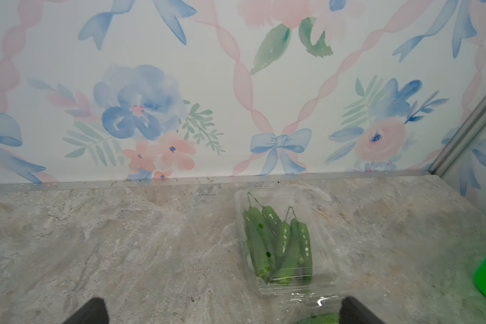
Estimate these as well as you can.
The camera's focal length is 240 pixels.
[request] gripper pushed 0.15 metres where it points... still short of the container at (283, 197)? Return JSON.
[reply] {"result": true}
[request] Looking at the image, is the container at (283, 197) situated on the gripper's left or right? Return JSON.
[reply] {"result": "right"}
